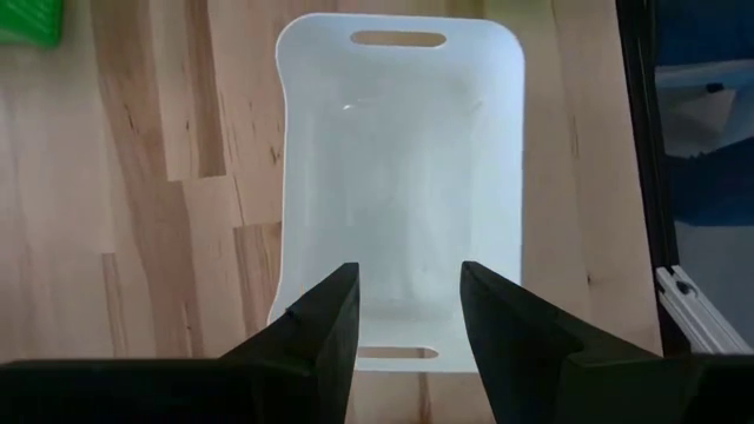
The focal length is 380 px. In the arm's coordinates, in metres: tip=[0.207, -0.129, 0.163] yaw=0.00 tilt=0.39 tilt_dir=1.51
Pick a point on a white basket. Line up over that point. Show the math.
White basket: pixel (404, 112)
Spot straight below the gripper: (388, 250)
Error right in the image ≈ 0.013 m
Error up in the image ≈ 0.108 m
Image right, in the arm's axes = (cos(yaw), sin(yaw)) = (cos(0.00), sin(0.00)) = (1.000, 0.000)
Image up, in the arm's axes = (-sin(yaw), cos(yaw)) = (0.000, 1.000)
Move = error right × image right + error up × image up = 0.013 × (1.000, 0.000) + 0.108 × (0.000, 1.000) = (0.013, 0.108) m
Goal = tip + move = (0.207, -0.129) + (0.013, 0.108) = (0.220, -0.021) m
Distance to move = √(0.013² + 0.108²) = 0.109 m
Already lined up (within 0.02 m)? 0.109 ≥ 0.02, so no
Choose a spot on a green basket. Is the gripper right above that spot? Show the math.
Green basket: pixel (25, 25)
Spot straight below the gripper: (388, 250)
Error right in the image ≈ -0.249 m
Error up in the image ≈ 0.157 m
Image right, in the arm's axes = (cos(yaw), sin(yaw)) = (cos(0.00), sin(0.00)) = (1.000, 0.000)
Image up, in the arm's axes = (-sin(yaw), cos(yaw)) = (0.000, 1.000)
Move = error right × image right + error up × image up = -0.249 × (1.000, 0.000) + 0.157 × (0.000, 1.000) = (-0.249, 0.157) m
Goal = tip + move = (0.207, -0.129) + (-0.249, 0.157) = (-0.042, 0.028) m
Distance to move = √((-0.249)² + 0.157²) = 0.294 m
Lined up (within 0.02 m)? 0.294 ≥ 0.02, so no
